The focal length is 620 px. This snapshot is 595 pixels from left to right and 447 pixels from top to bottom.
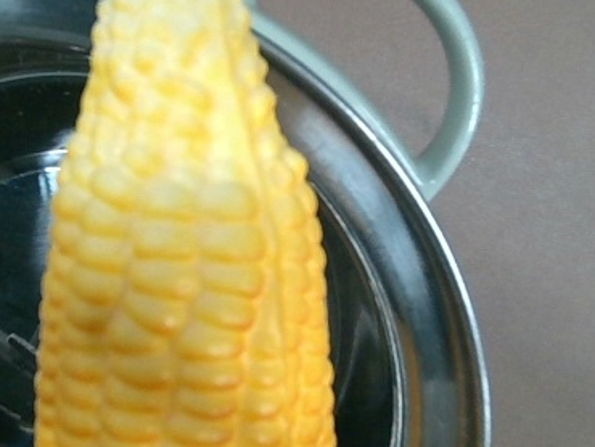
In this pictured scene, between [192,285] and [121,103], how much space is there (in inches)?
1.22

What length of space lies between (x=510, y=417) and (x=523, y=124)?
142 mm

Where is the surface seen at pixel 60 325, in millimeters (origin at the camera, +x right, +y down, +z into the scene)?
(-39, 17, 100)

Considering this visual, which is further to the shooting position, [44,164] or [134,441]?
[44,164]

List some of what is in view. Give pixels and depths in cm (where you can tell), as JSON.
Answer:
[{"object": "loop handle", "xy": [451, 60]}, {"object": "corn", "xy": [187, 270], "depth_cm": 9.7}]

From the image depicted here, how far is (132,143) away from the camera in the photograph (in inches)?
3.79

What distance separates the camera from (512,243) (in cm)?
29.2

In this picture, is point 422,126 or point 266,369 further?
point 422,126

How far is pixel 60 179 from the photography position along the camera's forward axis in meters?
0.102

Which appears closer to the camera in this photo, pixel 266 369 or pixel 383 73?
pixel 266 369

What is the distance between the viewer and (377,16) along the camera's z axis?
262 millimetres

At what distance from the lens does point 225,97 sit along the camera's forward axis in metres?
0.099

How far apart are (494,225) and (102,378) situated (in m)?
0.226

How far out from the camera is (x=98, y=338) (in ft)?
0.322

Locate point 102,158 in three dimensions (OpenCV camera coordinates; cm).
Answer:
(-3.1, -1.0, 9.7)

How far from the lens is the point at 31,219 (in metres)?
0.237

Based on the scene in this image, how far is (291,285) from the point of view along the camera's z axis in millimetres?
106

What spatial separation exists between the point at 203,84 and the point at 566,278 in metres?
0.250
